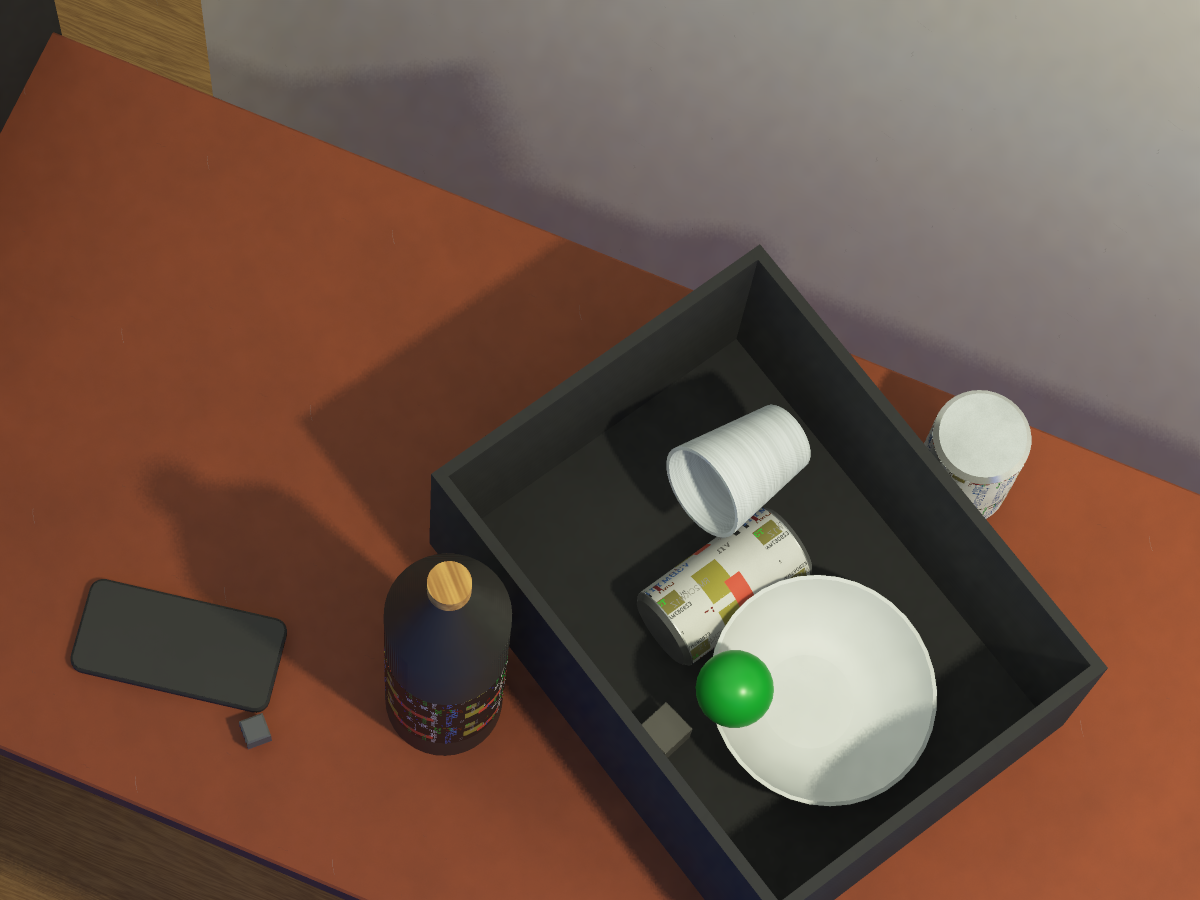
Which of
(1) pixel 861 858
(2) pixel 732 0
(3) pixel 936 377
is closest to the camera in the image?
(1) pixel 861 858

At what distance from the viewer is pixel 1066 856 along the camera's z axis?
8.140ft

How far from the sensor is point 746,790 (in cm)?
248.0

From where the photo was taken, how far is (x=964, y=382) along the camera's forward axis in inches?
128.69

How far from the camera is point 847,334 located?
3276mm

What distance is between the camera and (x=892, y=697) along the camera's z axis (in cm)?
249.6

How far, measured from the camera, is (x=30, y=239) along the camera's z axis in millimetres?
2591

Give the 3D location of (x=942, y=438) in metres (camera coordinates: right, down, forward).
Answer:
(0.254, -0.009, 2.464)

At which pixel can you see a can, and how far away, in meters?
(720, 584), 2.461 meters

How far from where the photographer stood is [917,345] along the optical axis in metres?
3.231

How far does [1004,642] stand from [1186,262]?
50.7cm

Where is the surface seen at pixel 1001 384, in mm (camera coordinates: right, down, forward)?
(391, -64, 3237)

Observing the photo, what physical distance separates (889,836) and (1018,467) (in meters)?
0.314

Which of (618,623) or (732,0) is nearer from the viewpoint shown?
(618,623)

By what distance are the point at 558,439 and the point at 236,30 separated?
2.841 ft

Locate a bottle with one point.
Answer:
(446, 653)

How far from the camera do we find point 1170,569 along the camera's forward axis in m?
2.557

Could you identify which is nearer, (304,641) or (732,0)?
(304,641)

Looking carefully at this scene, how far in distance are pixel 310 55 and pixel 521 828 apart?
993 millimetres
